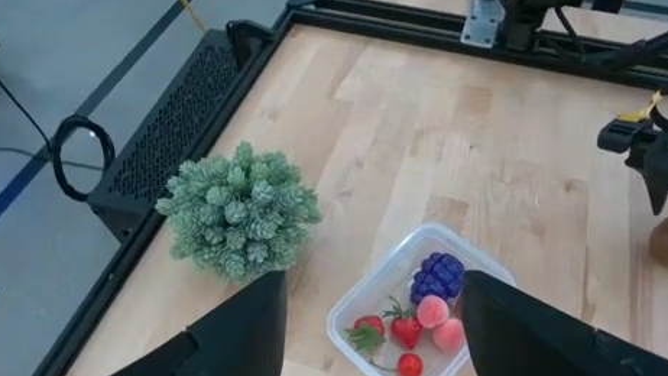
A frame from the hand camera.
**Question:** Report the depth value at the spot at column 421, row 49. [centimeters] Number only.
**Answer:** 76.8

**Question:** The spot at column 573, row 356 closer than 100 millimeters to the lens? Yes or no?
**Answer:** yes

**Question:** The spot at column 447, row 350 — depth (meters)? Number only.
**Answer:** 0.463

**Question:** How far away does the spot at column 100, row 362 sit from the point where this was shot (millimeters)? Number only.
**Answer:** 472

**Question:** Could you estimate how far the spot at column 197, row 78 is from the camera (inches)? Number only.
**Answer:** 45.7

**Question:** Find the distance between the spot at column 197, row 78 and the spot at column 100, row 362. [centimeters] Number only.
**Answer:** 82.6

